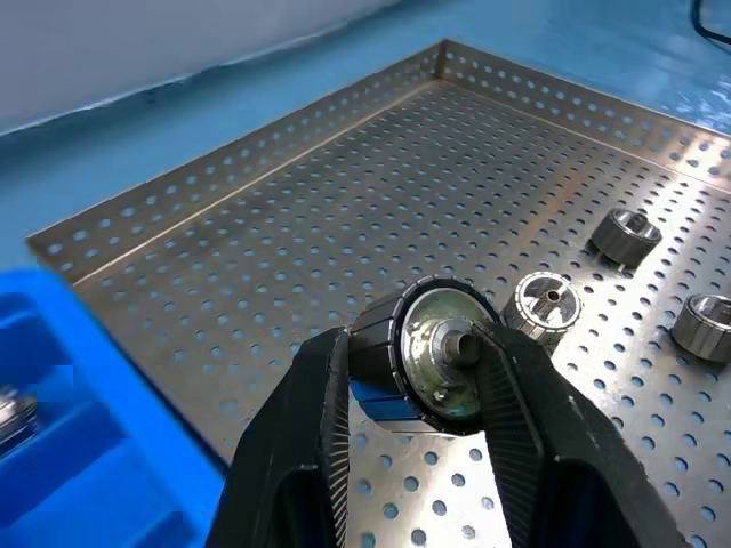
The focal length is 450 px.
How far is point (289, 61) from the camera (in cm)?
49.9
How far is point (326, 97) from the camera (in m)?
0.36
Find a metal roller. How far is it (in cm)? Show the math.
Position in the image: (701, 330)
Endpoints: (701, 295), (701, 357)
Span in pixels = 357 - 295 = 62 px
Real span ≈ 3.5 cm
Depth = focal length · real span / span in pixels = 450 · 3.5 / 62 = 25.4 cm
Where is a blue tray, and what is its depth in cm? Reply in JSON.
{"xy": [110, 474], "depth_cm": 19.4}
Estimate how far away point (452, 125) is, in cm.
41.2
